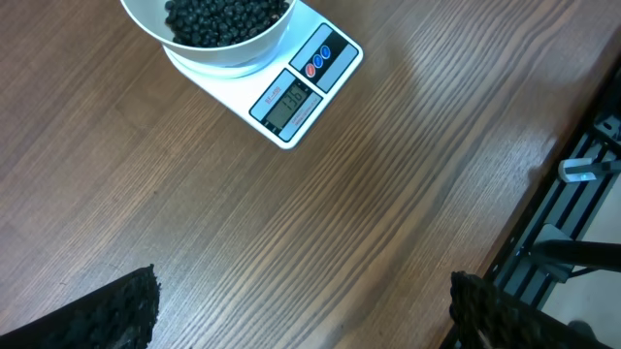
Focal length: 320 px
Give me the depth of point (x=430, y=237). (Unit: inches)
Answer: 13.8
How far into the scene is point (x=435, y=266), counting from the camera, in inches?
Answer: 13.6
Guess how far point (x=189, y=212) is from the lens. (Unit: inches)
Answer: 13.4
is the camera less than 7 inches away from point (x=304, y=119)
Write 1 for yes and 0 for no.
Answer: 0
Does the camera see point (x=232, y=41) from a shorter distance than point (x=378, y=56)? Write 1 for yes and 0 for no.
Answer: 1
distance from point (x=435, y=266) to point (x=430, y=237), in inches?
Answer: 1.2
depth of point (x=537, y=280)
(Unit: inches)
Answer: 13.3
